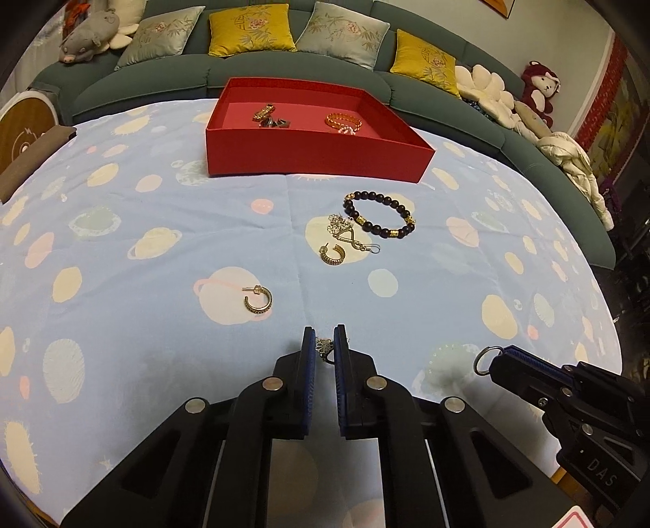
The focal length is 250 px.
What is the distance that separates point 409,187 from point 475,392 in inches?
8.90

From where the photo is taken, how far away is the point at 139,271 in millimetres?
141

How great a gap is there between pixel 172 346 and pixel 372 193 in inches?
8.37

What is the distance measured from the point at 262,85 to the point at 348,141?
246mm

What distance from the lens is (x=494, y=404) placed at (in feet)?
0.455

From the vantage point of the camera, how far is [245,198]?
203 mm

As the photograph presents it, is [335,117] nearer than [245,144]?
No

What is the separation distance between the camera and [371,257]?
0.193 m

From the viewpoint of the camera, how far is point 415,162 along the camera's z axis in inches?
9.86

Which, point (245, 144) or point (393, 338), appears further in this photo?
point (245, 144)

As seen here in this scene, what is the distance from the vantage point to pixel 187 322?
0.435ft

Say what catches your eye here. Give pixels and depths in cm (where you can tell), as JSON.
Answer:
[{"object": "dark bead bracelet", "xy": [380, 215]}, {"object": "silver dangle earring", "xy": [323, 348], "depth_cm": 14.4}, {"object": "red tray", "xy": [317, 152], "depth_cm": 21.9}, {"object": "brown cloth", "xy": [32, 159]}]

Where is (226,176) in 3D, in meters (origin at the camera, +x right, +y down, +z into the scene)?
(-0.096, -0.093, 0.216)

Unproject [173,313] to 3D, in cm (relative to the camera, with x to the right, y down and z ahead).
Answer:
(-9.4, 2.5, 13.3)

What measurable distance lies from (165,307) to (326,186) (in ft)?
0.581

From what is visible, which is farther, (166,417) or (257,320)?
(257,320)

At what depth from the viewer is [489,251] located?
24.1 centimetres

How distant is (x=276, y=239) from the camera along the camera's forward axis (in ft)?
0.602
